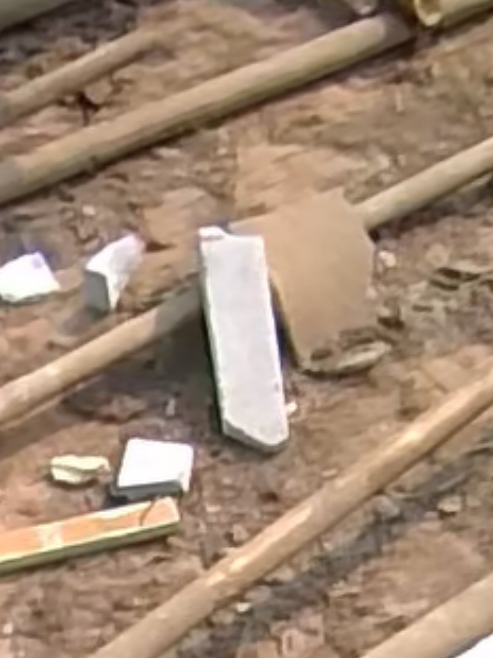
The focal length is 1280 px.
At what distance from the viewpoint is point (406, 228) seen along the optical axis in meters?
1.757

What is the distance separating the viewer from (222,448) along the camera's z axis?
151.3cm

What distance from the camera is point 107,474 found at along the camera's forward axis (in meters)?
1.479

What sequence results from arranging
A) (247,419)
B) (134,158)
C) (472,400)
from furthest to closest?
(134,158)
(247,419)
(472,400)

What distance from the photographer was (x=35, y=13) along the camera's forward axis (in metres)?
2.113

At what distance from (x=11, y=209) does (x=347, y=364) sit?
1.733 feet

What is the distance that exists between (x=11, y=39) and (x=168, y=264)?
1.985ft

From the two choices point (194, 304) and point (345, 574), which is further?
point (194, 304)

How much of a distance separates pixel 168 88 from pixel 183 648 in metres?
0.991

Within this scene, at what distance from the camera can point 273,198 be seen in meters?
1.823

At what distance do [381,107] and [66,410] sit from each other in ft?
2.349

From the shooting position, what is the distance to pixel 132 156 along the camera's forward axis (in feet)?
6.031

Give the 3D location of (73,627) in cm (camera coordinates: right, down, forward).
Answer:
(-18.3, 31.6, 132.1)

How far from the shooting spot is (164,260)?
5.611 ft

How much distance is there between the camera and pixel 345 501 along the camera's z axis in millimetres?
1275

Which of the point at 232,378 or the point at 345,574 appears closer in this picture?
the point at 345,574

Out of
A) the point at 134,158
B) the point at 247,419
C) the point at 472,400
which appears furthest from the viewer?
the point at 134,158

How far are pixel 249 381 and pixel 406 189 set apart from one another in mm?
418

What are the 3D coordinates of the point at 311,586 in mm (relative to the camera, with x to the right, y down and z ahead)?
(70, 277, 1359)

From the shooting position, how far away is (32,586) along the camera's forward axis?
4.449 ft

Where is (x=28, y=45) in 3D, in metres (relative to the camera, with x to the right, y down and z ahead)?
(-0.356, -0.459, 2.114)

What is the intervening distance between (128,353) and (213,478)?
19.2 centimetres
